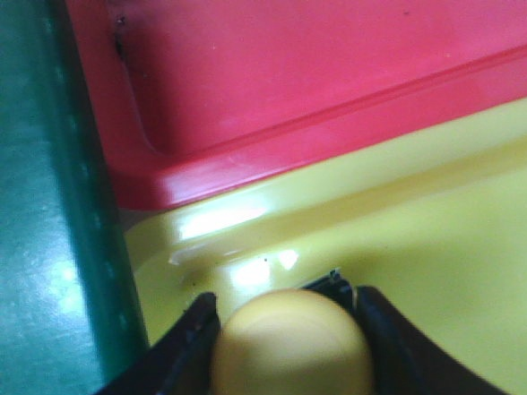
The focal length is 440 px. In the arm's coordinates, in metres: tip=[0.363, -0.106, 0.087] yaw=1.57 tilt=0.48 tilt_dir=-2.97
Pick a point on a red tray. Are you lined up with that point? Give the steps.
Red tray: pixel (218, 96)
Where the gripper would land: (295, 325)
Gap right in the picture ≈ -0.037 m
Gap up in the picture ≈ 0.089 m
Picture right, in the arm's axes = (cos(yaw), sin(yaw)) = (cos(1.57), sin(1.57)) = (0.001, 1.000)
Picture up, in the arm's axes = (-sin(yaw), cos(yaw)) = (-1.000, 0.001)
Move = gap right * picture right + gap up * picture up = -0.037 * (0.001, 1.000) + 0.089 * (-1.000, 0.001) = (-0.089, -0.037) m
Goal = tip + move = (0.363, -0.106) + (-0.089, -0.037) = (0.274, -0.143) m
Distance to move = sqrt((-0.089)^2 + (-0.037)^2) = 0.096 m
Lined up (within 0.02 m)? 0.096 >= 0.02, so no
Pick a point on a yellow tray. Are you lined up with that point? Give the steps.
Yellow tray: pixel (449, 215)
Where the gripper would land: (295, 325)
Gap right in the picture ≈ 0.059 m
Gap up in the picture ≈ 0.034 m
Picture right, in the arm's axes = (cos(yaw), sin(yaw)) = (cos(1.57), sin(1.57)) = (0.001, 1.000)
Picture up, in the arm's axes = (-sin(yaw), cos(yaw)) = (-1.000, 0.001)
Move = gap right * picture right + gap up * picture up = 0.059 * (0.001, 1.000) + 0.034 * (-1.000, 0.001) = (-0.034, 0.059) m
Goal = tip + move = (0.363, -0.106) + (-0.034, 0.059) = (0.329, -0.047) m
Distance to move = sqrt((-0.034)^2 + 0.059^2) = 0.068 m
Lined up (within 0.02 m)? 0.068 >= 0.02, so no
